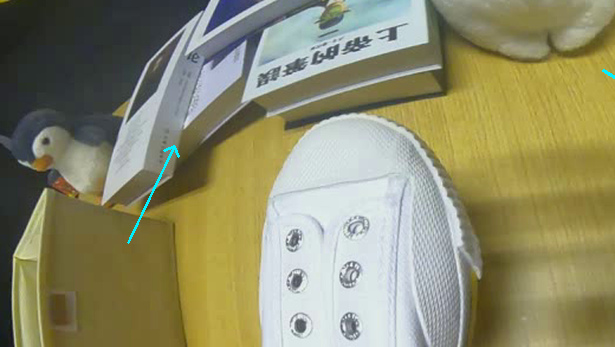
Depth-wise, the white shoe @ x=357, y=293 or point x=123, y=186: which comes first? The white shoe @ x=357, y=293.
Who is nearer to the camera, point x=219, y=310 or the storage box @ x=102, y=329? The storage box @ x=102, y=329.
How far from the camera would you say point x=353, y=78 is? 0.31 metres.
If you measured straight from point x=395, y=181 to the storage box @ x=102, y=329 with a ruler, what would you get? 0.34 metres.
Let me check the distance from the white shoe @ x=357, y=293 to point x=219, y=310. 0.30 metres.
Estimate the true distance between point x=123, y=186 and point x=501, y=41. 0.41 metres.
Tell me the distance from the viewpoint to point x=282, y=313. 0.12 metres.
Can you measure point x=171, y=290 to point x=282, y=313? 0.33 metres.
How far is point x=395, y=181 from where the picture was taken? 0.12 metres.
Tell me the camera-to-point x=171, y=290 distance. 0.41 metres.
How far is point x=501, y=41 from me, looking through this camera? 0.27 metres.
